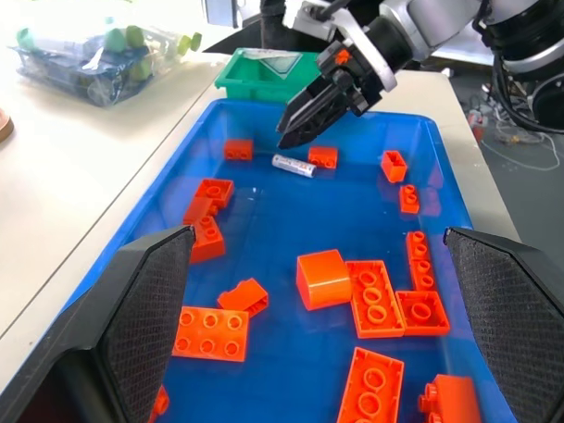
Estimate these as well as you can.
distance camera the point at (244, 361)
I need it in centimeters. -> 22.3 centimeters
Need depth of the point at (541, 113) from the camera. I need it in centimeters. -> 30.8 centimeters
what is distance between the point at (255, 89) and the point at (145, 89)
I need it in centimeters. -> 24.6 centimeters
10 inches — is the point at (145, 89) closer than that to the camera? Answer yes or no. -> No
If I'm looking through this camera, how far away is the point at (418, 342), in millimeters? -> 233 millimeters
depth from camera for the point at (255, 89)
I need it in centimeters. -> 38.3 centimeters
